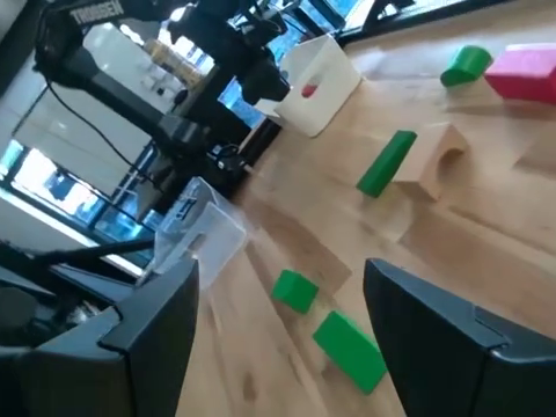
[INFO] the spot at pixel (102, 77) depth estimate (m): 0.653
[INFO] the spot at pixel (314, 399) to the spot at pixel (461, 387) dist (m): 0.263
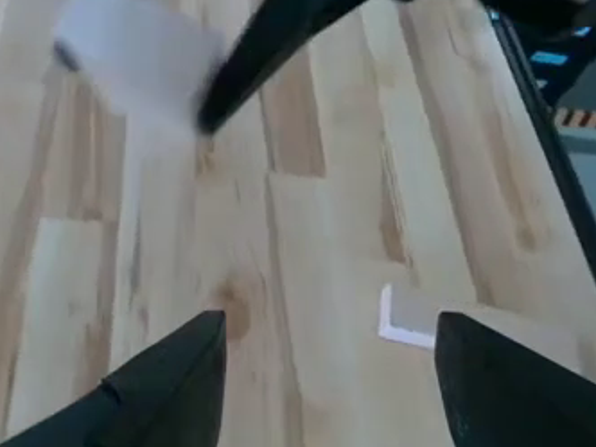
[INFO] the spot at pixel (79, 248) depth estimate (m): 0.324
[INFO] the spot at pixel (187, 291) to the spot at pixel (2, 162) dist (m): 0.137
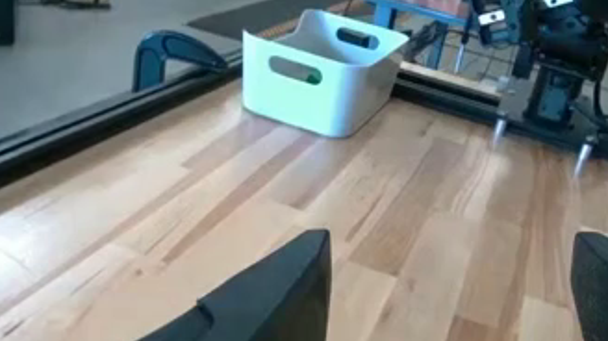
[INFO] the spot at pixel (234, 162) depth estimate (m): 0.540
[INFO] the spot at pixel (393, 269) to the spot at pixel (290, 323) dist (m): 0.357
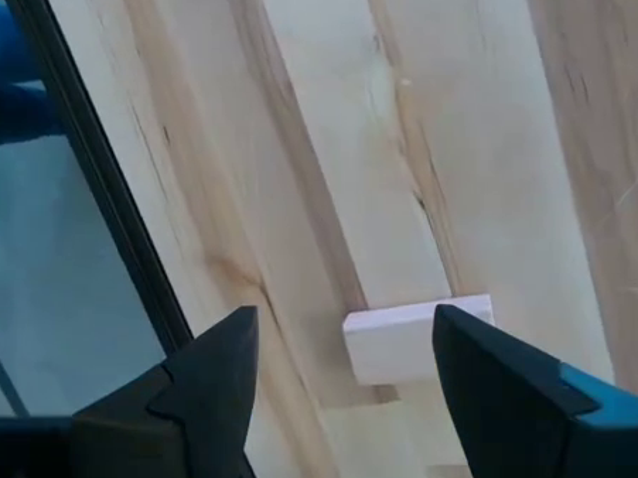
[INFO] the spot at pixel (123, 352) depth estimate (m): 1.374
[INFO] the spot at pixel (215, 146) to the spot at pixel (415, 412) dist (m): 0.153
